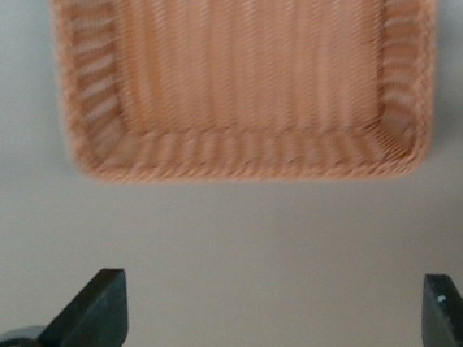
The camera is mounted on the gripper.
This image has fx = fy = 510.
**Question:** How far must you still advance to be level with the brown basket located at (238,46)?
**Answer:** ~0.363 metres

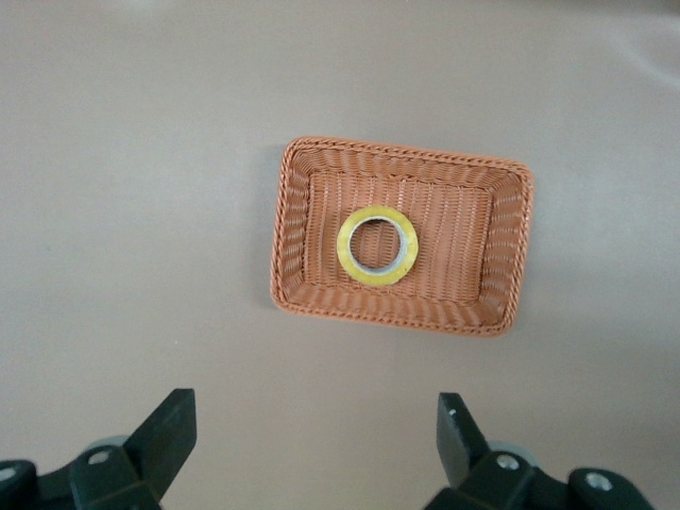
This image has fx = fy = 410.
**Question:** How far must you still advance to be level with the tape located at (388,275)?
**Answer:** ~0.437 metres

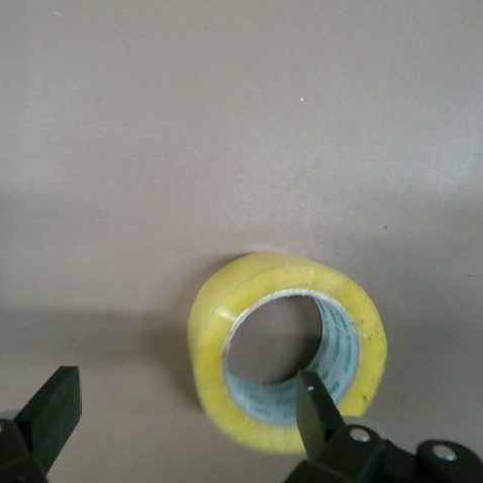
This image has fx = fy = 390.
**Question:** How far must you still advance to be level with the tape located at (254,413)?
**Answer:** ~0.038 metres

